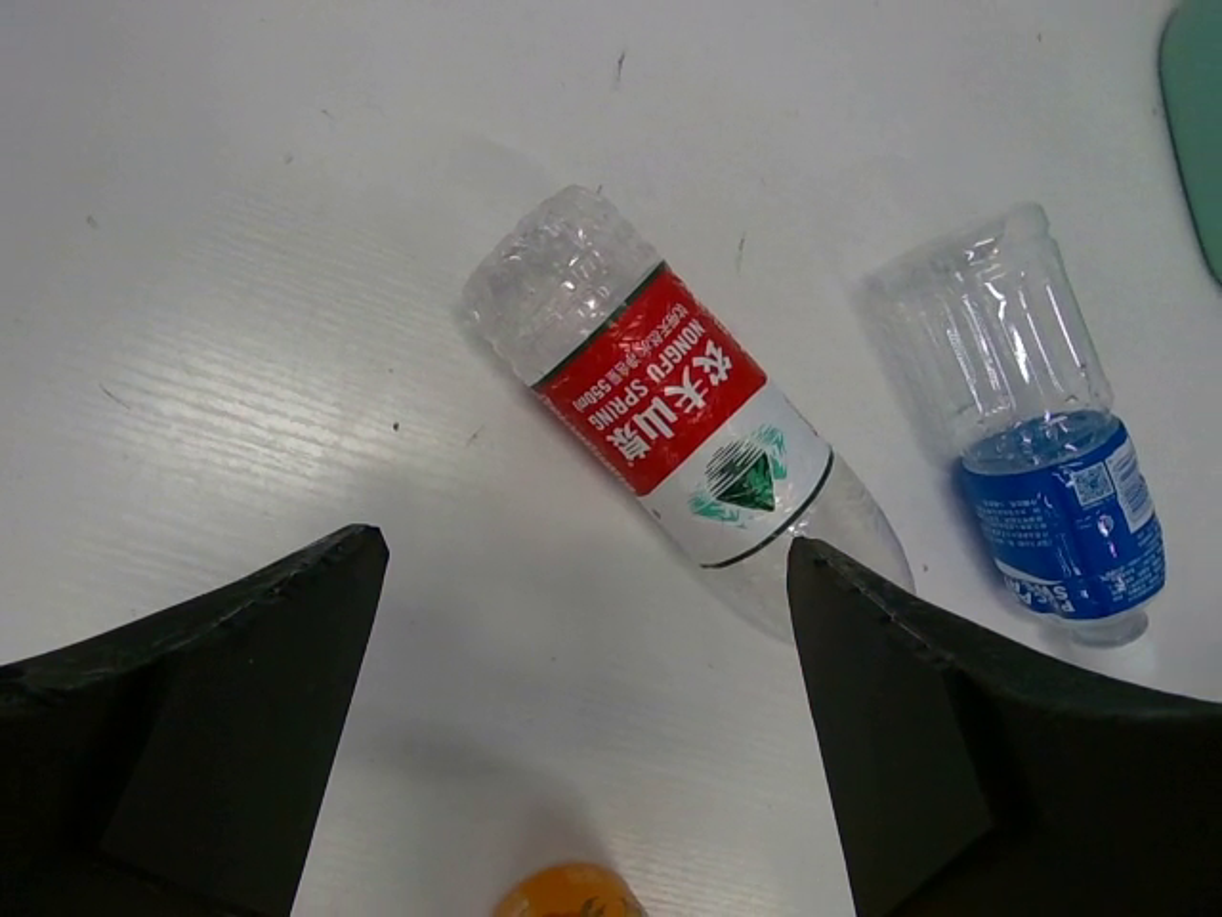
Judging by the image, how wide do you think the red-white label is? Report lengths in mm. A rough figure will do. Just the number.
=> 57
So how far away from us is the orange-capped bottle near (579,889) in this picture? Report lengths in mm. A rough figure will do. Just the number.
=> 256
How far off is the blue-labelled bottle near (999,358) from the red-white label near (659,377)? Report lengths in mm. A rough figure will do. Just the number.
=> 170
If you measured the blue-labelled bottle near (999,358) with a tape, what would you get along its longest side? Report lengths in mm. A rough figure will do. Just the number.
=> 182
